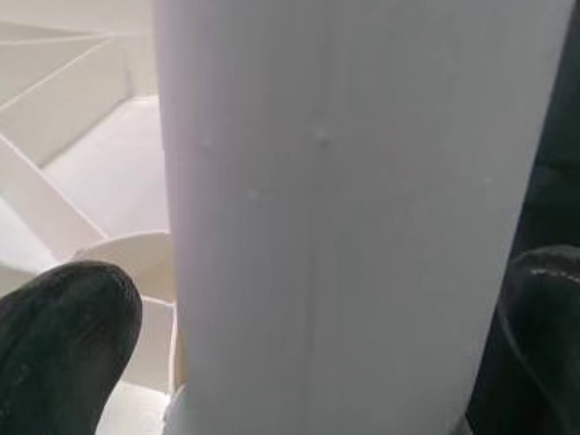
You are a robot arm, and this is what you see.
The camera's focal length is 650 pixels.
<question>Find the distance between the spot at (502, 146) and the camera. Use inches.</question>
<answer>2.5 inches.</answer>
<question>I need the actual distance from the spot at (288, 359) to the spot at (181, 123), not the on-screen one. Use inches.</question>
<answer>1.1 inches.</answer>
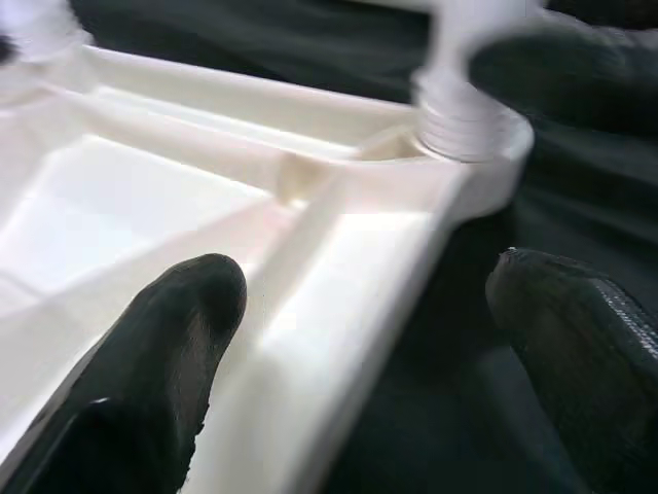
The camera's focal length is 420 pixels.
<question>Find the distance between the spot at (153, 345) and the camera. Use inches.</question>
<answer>2.5 inches.</answer>
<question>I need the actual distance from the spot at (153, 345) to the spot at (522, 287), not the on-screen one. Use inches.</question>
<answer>2.8 inches.</answer>
